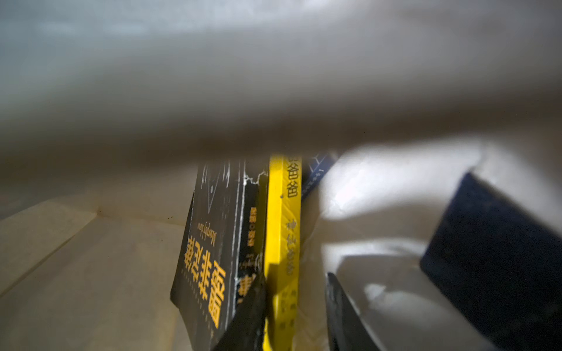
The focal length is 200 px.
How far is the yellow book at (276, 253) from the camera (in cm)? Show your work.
True span ≈ 1.8 cm
Opposite edges: (264, 253), (299, 254)
Span in pixels = √((299 - 264)² + (254 - 253)²) = 35 px
Depth = focal length · true span / span in pixels = 200 · 1.8 / 35 = 10.3 cm
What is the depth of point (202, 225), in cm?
15.7
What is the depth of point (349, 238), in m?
0.102
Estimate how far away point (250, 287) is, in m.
0.086
